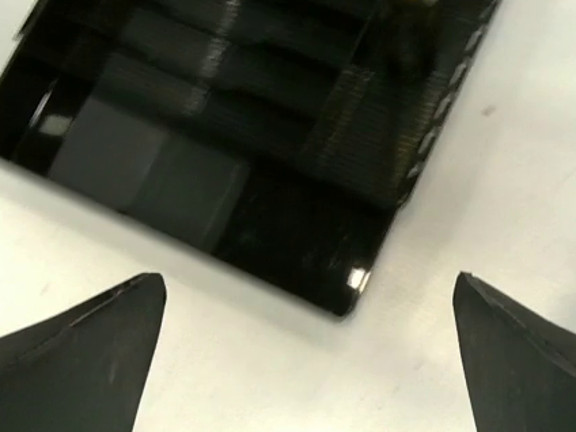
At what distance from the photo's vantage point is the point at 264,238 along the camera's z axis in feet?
1.34

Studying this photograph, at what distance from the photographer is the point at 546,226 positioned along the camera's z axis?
14.56 inches

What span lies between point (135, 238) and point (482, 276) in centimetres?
26.9

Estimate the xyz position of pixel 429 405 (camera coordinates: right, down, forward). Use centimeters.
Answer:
(9.9, 13.2, 36.1)

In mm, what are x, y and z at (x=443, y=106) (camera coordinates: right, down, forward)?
(105, -74, 353)

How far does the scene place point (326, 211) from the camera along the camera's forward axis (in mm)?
398

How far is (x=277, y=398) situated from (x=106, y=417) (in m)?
0.29

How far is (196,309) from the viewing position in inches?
16.16

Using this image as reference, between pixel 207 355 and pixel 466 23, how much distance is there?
1.055ft

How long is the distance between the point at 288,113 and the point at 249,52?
0.06 m

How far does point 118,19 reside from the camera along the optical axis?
44.6cm

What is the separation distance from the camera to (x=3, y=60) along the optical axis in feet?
1.63

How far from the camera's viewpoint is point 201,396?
0.40m

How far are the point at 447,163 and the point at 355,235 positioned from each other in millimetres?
89

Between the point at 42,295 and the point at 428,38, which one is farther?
the point at 42,295

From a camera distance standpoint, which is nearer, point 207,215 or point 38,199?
point 207,215

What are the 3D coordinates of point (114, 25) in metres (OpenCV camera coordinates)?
(-0.139, -0.154, 0.443)

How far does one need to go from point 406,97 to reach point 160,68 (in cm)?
19.8

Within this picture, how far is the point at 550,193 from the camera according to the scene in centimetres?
37.4

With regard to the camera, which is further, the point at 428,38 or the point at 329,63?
the point at 329,63

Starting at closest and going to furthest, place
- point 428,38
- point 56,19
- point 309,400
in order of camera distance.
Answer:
point 428,38 < point 309,400 < point 56,19

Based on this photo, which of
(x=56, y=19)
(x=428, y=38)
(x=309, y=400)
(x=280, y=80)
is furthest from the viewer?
(x=56, y=19)

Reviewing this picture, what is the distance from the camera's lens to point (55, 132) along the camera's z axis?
0.47 metres
